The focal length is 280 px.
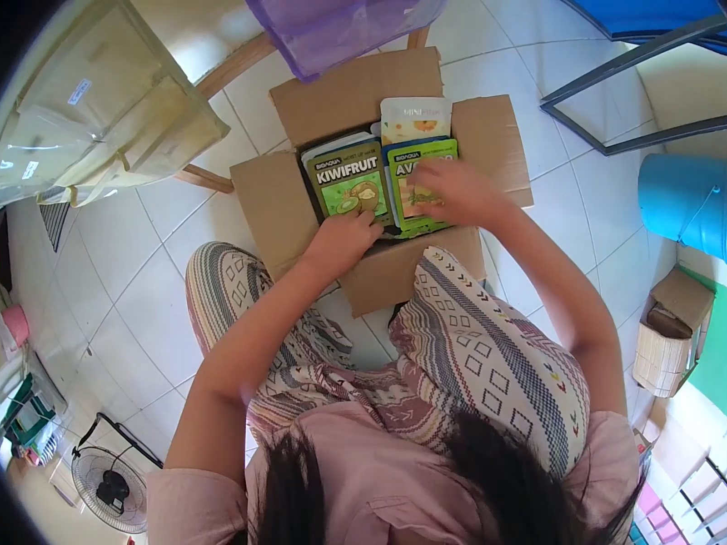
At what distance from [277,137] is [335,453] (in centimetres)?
49.6

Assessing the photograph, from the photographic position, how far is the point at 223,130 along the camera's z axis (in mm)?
300

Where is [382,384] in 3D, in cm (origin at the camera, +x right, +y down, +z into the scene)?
(2.4, 15.1, 35.7)

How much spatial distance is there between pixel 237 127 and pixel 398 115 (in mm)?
320

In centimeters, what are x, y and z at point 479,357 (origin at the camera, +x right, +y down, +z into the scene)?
(9.9, 7.3, 21.7)

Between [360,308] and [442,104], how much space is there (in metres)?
0.365

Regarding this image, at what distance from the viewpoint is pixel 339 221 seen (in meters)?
0.394

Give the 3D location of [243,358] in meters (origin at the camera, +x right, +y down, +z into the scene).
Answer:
(-0.139, 0.096, 0.289)

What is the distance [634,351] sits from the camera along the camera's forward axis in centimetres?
67.2

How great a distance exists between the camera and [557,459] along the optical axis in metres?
0.124

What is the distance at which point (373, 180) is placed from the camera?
0.424 m

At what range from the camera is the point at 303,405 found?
39.4 cm

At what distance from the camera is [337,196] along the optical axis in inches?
16.63

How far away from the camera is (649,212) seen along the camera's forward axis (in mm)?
521

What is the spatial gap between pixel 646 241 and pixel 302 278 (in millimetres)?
1018

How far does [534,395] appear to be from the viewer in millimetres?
160
